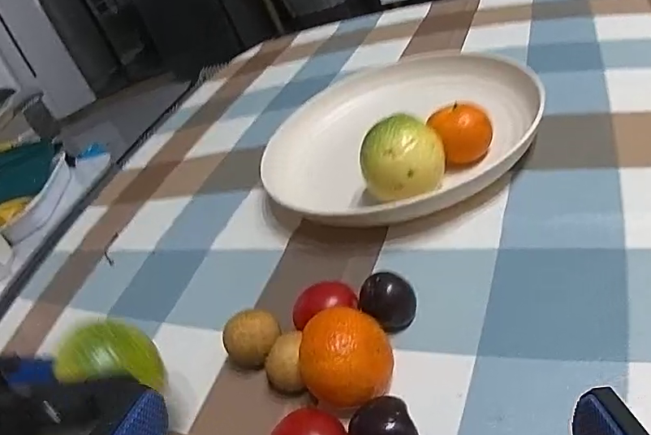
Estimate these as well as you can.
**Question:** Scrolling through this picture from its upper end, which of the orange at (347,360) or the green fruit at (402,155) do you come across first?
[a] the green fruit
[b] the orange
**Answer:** a

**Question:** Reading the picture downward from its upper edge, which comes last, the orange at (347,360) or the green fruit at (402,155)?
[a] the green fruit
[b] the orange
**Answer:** b

